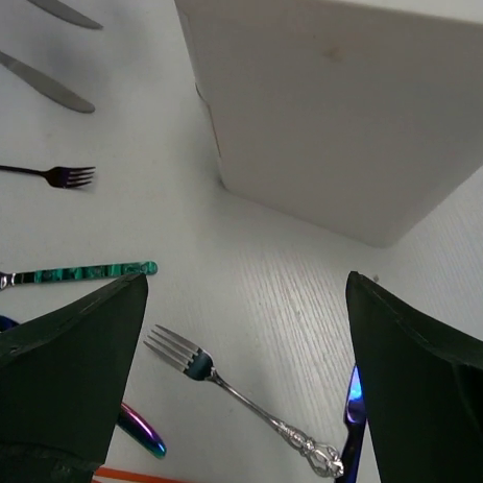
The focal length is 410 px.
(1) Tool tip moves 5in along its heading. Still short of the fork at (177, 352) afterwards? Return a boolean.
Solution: false
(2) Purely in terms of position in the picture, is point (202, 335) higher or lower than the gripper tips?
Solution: lower
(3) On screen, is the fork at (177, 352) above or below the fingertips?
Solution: below
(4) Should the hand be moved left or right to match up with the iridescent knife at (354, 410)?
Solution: right
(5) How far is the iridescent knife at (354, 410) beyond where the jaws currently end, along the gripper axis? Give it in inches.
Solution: 1.1
